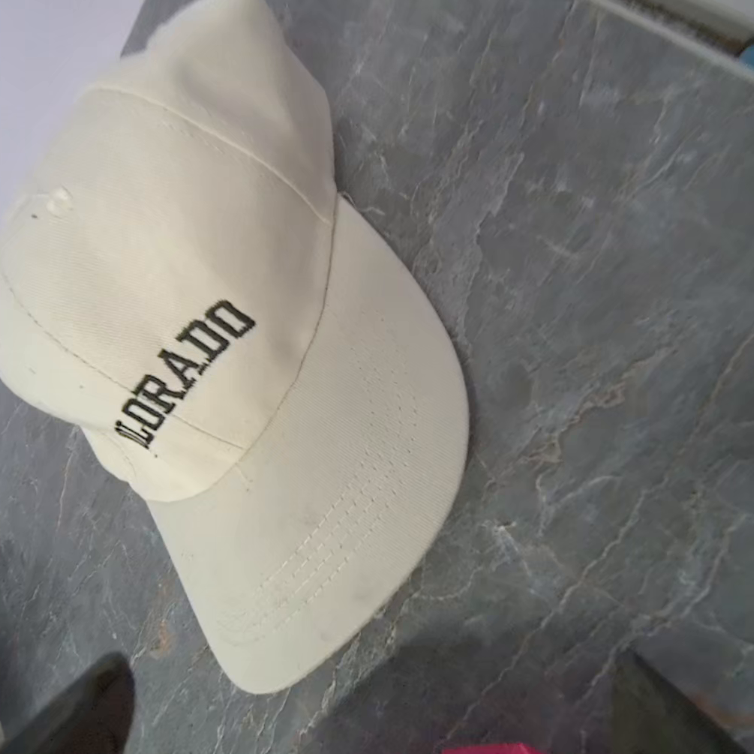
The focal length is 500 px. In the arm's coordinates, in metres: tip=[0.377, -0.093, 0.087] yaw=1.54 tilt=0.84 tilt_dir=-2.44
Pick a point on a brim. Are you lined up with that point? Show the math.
Brim: pixel (298, 544)
Where the gripper would land, going straight down: (514, 601)
Error right in the picture ≈ -0.082 m
Error up in the picture ≈ 0.010 m
Picture right, in the arm's axes = (cos(yaw), sin(yaw)) = (cos(1.54), sin(1.54)) = (0.031, 1.000)
Picture up, in the arm's axes = (-sin(yaw), cos(yaw)) = (-1.000, 0.031)
Move = error right × picture right + error up × picture up = -0.082 × (0.031, 1.000) + 0.010 × (-1.000, 0.031) = (-0.013, -0.082) m
New position = tip + move = (0.377, -0.093) + (-0.013, -0.082) = (0.364, -0.175) m
Length of the move = √((-0.013)² + (-0.082)²) = 0.083 m
Lined up (within 0.02 m)? 0.083 ≥ 0.02, so no
